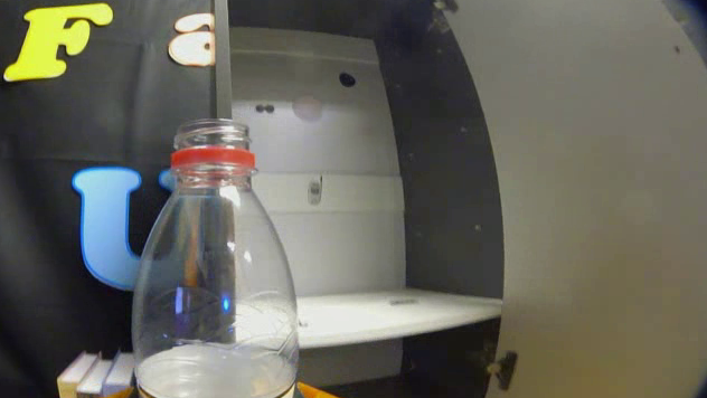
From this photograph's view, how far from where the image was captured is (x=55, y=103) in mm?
600

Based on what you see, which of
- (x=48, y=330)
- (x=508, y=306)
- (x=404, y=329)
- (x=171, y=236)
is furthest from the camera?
(x=48, y=330)

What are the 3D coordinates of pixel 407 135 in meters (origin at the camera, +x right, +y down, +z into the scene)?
(0.113, -0.138, 0.699)

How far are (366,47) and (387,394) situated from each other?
0.802 metres

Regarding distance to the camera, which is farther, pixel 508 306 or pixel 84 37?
pixel 84 37

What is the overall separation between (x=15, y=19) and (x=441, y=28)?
1111mm

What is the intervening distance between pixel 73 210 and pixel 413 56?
2.598 feet

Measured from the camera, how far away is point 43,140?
22.43 inches

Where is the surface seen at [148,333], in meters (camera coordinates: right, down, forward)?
(-0.060, 0.048, 0.089)

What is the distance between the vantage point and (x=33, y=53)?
0.583 meters

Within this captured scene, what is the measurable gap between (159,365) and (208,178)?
0.071m

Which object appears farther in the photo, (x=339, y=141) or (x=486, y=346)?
(x=339, y=141)

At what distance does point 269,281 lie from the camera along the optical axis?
0.106m

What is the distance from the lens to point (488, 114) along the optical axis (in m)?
0.477

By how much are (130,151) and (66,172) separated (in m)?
0.159

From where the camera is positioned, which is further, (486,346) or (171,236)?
(486,346)

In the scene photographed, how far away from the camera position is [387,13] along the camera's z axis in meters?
0.646

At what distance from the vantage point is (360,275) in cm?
65.1

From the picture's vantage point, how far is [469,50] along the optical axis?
490 mm

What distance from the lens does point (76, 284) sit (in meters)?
0.554

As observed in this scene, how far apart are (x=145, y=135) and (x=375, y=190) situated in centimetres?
52.3

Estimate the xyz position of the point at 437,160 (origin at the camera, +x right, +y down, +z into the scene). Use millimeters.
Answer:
(150, -74, 611)

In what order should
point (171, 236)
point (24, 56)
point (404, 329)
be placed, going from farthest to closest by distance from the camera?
point (24, 56) → point (404, 329) → point (171, 236)
